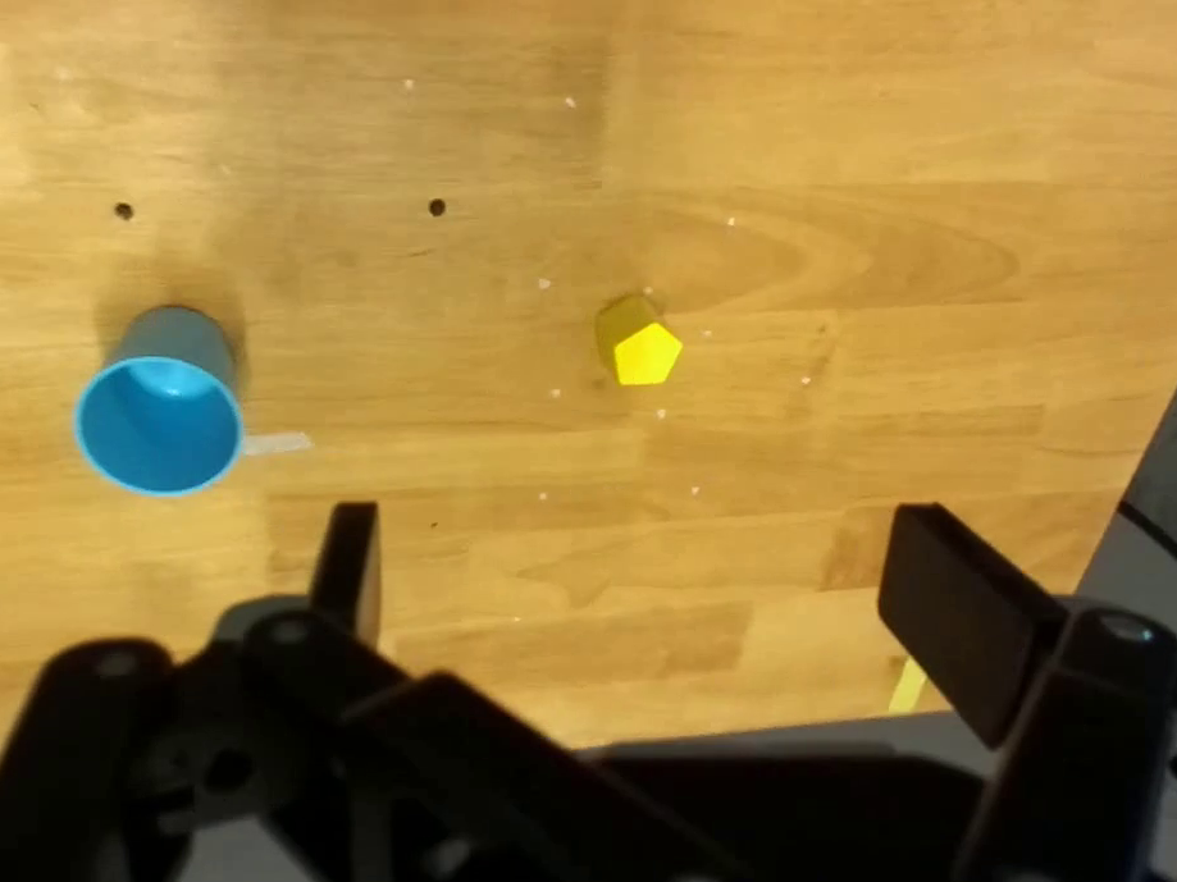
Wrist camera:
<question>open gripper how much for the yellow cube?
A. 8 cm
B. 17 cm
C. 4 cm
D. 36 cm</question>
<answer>C. 4 cm</answer>
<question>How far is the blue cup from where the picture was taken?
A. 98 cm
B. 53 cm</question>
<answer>B. 53 cm</answer>
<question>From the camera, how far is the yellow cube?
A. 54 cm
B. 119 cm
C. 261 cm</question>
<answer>A. 54 cm</answer>
